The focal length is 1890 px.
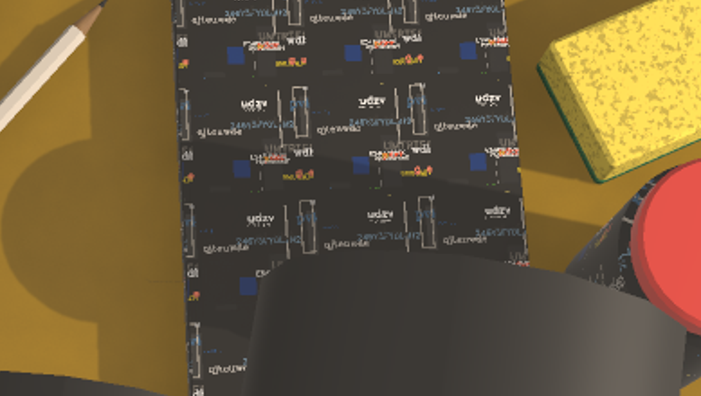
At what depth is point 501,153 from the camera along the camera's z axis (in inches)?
34.62

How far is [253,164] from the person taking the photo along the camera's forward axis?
86.3 centimetres

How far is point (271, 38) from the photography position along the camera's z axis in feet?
2.89

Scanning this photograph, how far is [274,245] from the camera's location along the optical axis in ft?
2.80

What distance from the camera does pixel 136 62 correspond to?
0.89 meters

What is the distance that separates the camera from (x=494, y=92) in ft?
2.91
